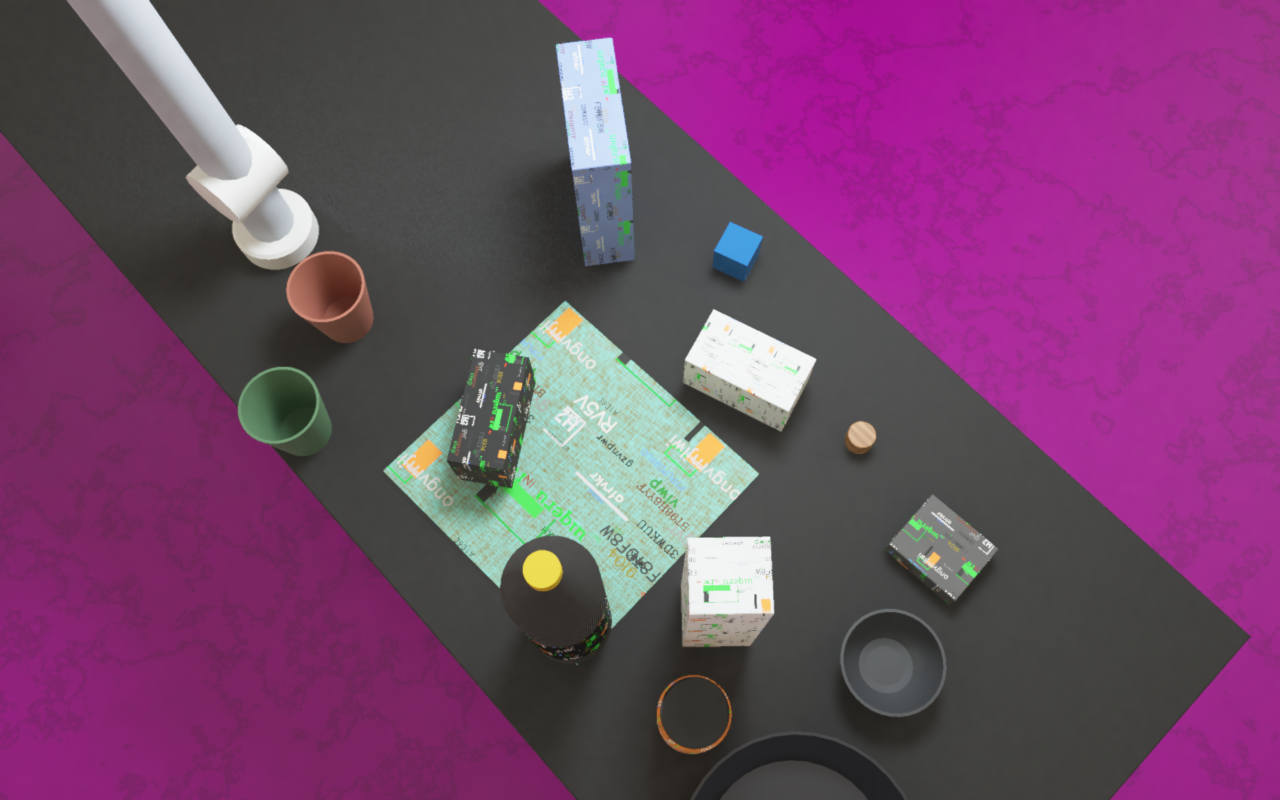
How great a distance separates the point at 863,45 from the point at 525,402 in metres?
1.337

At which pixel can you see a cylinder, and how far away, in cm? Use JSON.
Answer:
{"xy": [860, 437], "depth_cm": 117.7}

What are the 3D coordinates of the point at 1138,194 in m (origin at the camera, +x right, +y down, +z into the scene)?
(0.951, -0.392, 2.028)

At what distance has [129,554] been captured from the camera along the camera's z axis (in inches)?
71.76

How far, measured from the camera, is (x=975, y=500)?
1177 mm

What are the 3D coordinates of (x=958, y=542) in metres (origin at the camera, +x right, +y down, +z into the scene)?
(0.340, 0.152, 1.134)

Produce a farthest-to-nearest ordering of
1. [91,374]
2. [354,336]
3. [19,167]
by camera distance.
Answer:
1. [19,167]
2. [91,374]
3. [354,336]

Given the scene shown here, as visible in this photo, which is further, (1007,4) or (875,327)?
(1007,4)

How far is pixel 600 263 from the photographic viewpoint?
1277mm

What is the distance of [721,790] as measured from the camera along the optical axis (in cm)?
106.9

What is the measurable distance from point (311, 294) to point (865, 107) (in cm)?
128.7

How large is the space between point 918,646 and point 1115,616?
21.8 centimetres

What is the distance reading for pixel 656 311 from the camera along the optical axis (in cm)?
125.8

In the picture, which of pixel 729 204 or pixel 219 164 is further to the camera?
pixel 729 204

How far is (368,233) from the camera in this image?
51.06 inches

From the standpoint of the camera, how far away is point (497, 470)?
111.9cm

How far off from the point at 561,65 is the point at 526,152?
0.228 metres

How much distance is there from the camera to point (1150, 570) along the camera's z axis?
3.770ft
